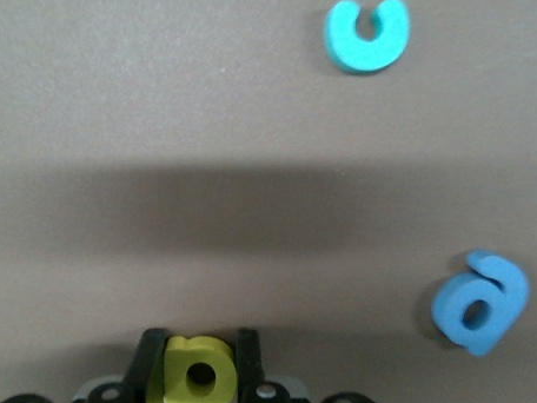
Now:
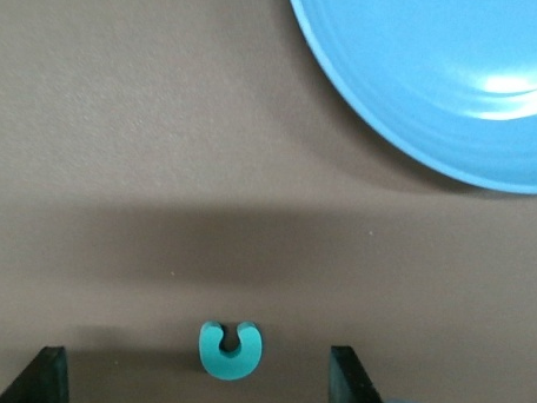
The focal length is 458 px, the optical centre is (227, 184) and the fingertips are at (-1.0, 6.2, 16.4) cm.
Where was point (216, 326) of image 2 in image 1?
out of view
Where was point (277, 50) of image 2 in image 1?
out of view
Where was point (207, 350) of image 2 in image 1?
[341, 31]
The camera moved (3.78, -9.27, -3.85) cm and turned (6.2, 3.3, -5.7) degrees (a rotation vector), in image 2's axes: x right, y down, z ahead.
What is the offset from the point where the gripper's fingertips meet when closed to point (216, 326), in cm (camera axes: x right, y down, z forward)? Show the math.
Same point in image 1: out of view, so can't triangulate
Depth ≈ 18.0 cm
Right of the camera = (x - centre x) · depth / focal length = (216 - 227) · 18.0 / 458 = -0.4 cm
Down from the camera = (y - centre y) · depth / focal length = (326 - 184) · 18.0 / 458 = 5.6 cm
Offset = (right, down, depth) - fingertips = (-0.4, 5.6, 18.0) - (-1.0, 6.2, 16.4) = (0.6, -0.6, 1.6) cm
Between the fingers? no
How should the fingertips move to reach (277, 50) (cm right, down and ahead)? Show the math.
Same point in image 1: out of view, so can't triangulate
Depth ≈ 18.6 cm
Right of the camera = (x - centre x) · depth / focal length = (277 - 227) · 18.6 / 458 = 2.0 cm
Down from the camera = (y - centre y) · depth / focal length = (50 - 184) · 18.6 / 458 = -5.4 cm
Offset = (right, down, depth) - fingertips = (2.0, -5.4, 18.6) - (-1.0, 6.2, 16.4) = (3.0, -11.6, 2.2) cm
Between the fingers? no
